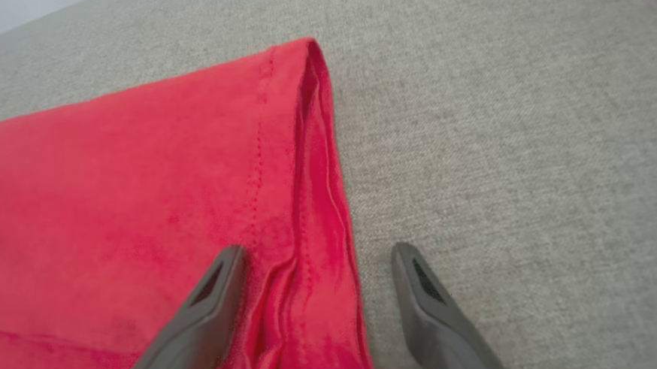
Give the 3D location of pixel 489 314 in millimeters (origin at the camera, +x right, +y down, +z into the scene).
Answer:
(38, 31, 85)

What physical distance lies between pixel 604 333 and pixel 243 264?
0.087m

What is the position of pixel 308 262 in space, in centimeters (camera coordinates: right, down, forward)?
(-0.5, 2.1, 9.8)

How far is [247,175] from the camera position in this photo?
0.367 ft

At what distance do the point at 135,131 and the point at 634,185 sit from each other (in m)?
0.157

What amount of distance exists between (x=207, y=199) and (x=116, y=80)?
11.0 centimetres

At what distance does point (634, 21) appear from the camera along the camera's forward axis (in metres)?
0.131

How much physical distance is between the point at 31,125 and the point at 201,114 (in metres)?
0.082

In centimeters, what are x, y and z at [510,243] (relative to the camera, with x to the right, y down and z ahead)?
(4.7, 1.5, 9.3)

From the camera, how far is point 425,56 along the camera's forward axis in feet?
0.461

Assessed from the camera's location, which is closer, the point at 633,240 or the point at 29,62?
the point at 633,240

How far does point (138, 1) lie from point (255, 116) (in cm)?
19.2

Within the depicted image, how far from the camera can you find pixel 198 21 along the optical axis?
20.1cm

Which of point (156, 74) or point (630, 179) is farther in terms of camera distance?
point (156, 74)

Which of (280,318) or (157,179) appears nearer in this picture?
(280,318)

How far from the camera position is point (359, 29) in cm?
16.0

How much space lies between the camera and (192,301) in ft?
0.269

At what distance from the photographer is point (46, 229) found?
0.121m

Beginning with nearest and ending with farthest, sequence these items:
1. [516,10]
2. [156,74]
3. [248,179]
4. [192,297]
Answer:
[192,297]
[248,179]
[516,10]
[156,74]

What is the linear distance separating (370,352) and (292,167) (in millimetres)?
55

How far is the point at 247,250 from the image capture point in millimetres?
100

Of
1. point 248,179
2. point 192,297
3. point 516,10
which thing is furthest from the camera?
point 516,10

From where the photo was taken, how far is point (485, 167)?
0.352 ft
